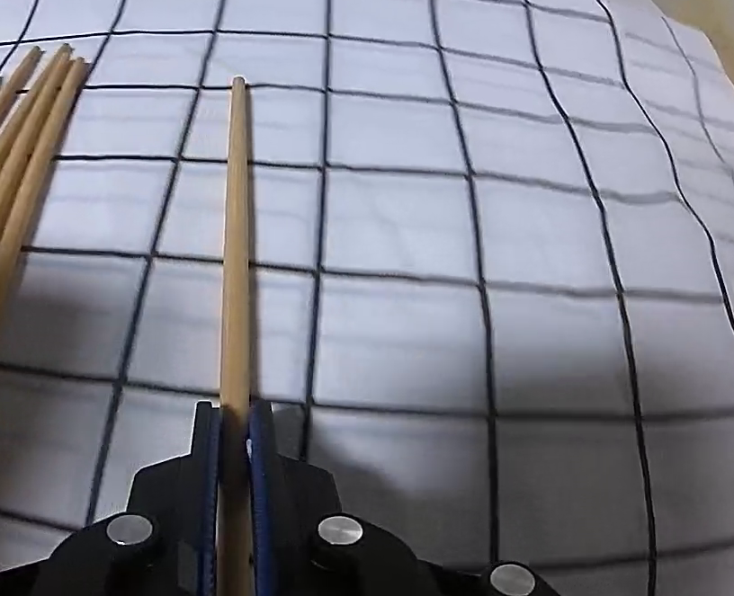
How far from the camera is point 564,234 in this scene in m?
0.173

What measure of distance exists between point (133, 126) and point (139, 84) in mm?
25

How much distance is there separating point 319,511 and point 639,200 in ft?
0.534

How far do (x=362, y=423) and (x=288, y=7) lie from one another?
18.4 cm

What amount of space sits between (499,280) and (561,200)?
1.73 inches

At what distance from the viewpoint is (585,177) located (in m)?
0.188

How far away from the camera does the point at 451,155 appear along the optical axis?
18.5 cm

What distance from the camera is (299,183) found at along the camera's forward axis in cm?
17.1

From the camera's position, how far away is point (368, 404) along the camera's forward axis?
0.137 m

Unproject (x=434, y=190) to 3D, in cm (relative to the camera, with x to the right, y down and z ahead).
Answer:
(2.2, -3.4, 17.5)

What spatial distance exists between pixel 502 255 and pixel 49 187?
0.146m

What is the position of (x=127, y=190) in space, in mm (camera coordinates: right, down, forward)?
(-75, -35, 161)

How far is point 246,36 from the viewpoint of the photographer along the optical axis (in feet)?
0.690

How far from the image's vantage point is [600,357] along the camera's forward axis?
0.502 feet

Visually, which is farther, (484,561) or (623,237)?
(623,237)

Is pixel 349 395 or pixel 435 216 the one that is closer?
pixel 349 395

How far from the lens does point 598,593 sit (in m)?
0.118

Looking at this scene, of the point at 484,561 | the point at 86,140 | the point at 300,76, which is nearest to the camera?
the point at 484,561

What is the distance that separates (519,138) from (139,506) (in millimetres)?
174

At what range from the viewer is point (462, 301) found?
15.6cm

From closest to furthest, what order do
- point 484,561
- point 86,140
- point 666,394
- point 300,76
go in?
point 484,561 → point 666,394 → point 86,140 → point 300,76

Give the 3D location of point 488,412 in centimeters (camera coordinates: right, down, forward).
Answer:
(3.3, 2.9, 14.1)

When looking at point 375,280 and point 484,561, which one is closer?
point 484,561
